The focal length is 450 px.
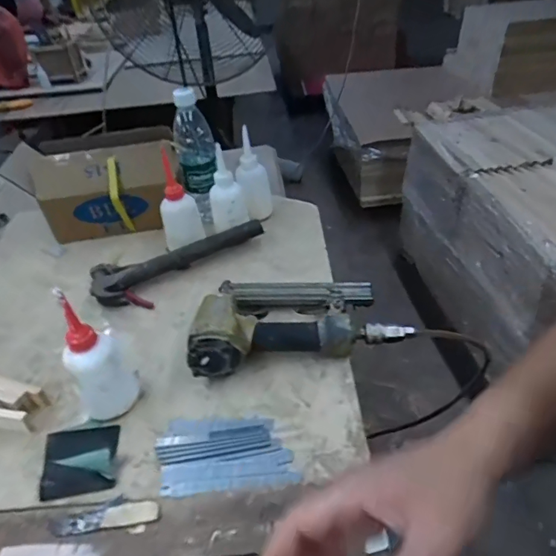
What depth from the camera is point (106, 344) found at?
495 millimetres

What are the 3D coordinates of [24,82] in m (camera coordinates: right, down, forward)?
(-0.982, -0.755, 1.752)

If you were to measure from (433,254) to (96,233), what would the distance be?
98.8 centimetres

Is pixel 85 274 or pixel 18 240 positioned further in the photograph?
pixel 18 240

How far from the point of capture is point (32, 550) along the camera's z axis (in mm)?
388

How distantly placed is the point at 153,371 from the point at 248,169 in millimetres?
378

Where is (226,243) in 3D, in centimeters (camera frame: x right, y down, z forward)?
(-8.4, -5.6, 73.6)

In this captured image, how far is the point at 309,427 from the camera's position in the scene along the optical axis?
485 mm

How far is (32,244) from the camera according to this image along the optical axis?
0.80 meters

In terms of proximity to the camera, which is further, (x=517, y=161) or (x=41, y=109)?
(x=41, y=109)

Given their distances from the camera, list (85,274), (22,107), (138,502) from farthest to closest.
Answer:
1. (22,107)
2. (85,274)
3. (138,502)

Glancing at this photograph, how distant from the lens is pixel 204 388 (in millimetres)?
531

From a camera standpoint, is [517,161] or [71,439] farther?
[517,161]

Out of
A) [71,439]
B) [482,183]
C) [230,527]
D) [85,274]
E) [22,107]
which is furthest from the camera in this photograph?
[22,107]

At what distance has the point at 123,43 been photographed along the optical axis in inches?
54.57

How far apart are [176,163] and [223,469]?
506 millimetres

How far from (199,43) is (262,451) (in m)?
1.36

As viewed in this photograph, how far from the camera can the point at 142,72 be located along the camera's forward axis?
55.94 inches

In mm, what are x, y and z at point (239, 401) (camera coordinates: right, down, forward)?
(-44, 141, 516)

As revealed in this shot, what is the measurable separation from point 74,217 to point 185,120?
0.26 meters

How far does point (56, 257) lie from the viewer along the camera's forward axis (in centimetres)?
77.4

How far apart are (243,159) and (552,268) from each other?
2.124 feet

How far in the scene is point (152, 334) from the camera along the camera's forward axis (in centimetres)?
61.4
